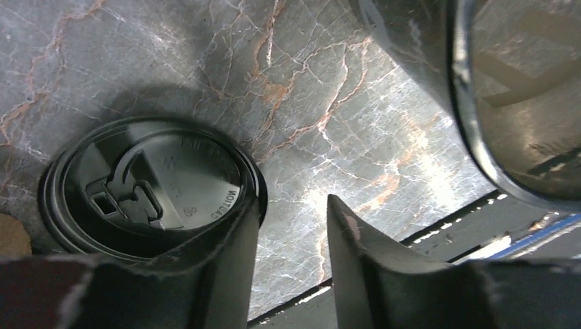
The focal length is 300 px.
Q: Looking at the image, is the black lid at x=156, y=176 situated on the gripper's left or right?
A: left
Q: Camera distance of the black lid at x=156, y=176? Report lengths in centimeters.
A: 14.0
